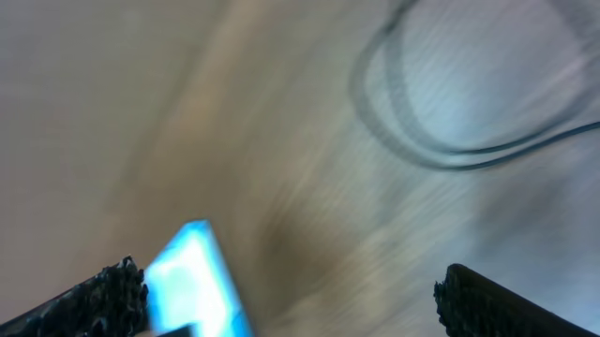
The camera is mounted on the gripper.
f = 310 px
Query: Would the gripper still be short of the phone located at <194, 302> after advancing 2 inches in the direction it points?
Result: Yes
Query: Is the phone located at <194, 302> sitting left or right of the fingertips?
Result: Left
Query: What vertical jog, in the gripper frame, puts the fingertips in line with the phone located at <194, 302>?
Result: 4.8 inches down
